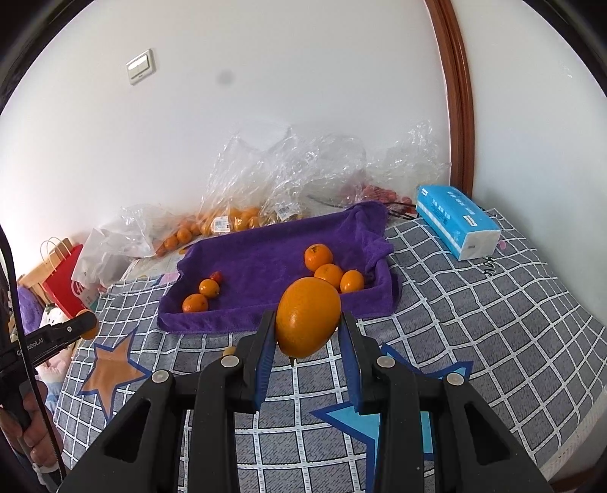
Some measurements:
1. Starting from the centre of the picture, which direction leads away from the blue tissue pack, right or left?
left
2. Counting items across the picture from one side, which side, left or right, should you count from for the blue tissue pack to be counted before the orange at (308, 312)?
right
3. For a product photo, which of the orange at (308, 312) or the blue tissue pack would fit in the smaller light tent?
the orange
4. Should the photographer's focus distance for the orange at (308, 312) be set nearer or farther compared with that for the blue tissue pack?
nearer
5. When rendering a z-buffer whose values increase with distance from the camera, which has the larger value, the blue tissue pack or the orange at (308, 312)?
the blue tissue pack
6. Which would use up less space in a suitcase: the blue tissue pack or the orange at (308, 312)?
the orange
